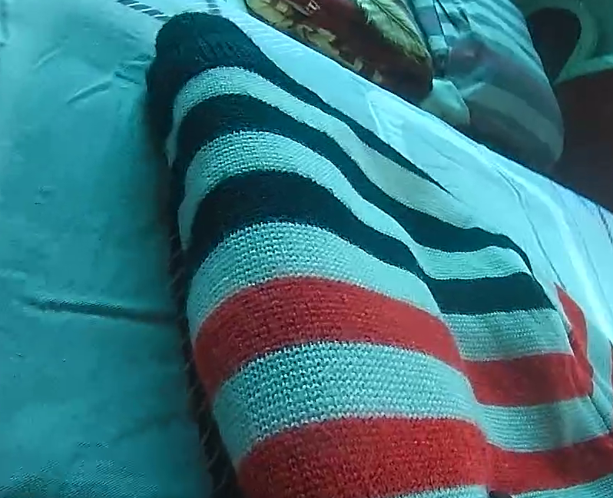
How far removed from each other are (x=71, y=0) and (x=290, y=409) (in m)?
0.185

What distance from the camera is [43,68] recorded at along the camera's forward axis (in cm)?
17.3

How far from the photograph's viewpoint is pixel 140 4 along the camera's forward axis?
230 mm

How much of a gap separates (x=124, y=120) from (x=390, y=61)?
1086 millimetres

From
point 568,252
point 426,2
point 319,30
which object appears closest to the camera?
point 568,252

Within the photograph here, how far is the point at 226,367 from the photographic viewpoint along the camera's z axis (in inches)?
4.67

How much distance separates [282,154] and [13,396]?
8.8cm

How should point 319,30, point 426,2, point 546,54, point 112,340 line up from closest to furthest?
point 112,340 → point 319,30 → point 426,2 → point 546,54

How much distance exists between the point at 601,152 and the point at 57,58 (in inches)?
67.97

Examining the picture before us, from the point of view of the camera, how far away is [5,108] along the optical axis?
0.155 m

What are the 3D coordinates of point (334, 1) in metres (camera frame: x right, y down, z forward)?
(0.039, -0.499, 1.074)

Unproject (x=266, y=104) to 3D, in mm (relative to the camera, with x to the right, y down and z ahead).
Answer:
(-12, -40, 156)

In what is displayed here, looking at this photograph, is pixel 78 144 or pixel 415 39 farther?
pixel 415 39

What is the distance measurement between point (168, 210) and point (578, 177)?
5.544 ft

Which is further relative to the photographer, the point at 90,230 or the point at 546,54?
the point at 546,54

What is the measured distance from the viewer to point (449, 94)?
1.320 meters

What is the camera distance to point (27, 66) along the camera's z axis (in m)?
0.168

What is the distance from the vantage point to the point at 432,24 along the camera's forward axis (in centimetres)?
141.2

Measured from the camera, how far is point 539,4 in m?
1.894

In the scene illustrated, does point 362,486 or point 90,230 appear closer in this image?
point 362,486

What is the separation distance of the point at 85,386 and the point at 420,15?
4.966ft

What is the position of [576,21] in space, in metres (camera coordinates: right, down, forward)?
(0.900, -0.853, 1.770)

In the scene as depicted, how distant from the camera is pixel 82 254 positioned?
15.7 cm
